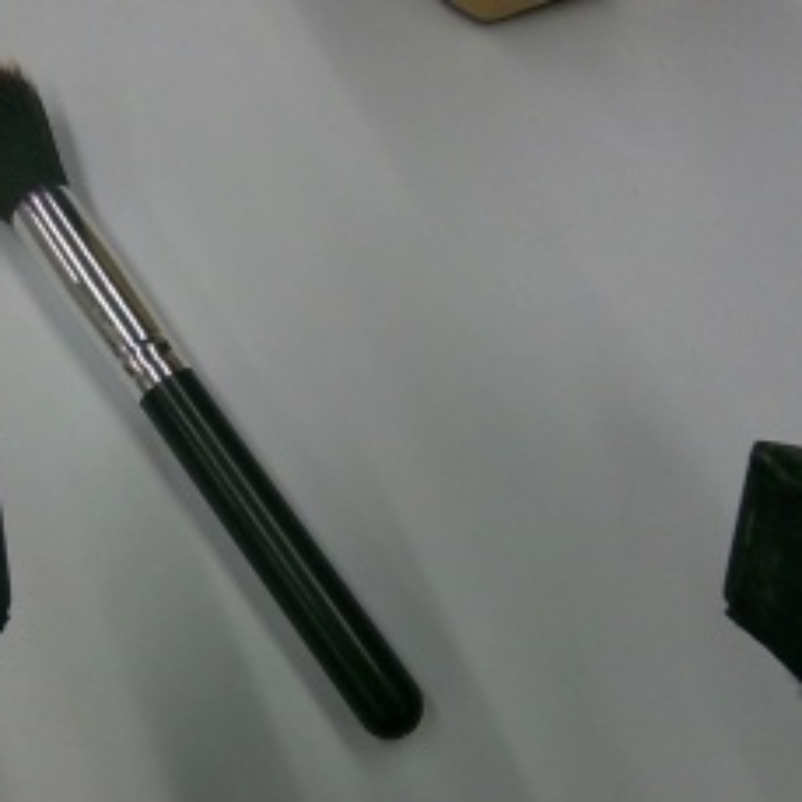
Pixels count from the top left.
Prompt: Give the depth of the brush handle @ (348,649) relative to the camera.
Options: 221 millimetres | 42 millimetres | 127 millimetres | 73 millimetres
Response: 127 millimetres

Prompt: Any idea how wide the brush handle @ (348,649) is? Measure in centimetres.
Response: 1.0 centimetres.

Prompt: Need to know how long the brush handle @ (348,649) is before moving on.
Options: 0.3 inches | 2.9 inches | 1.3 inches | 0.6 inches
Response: 2.9 inches

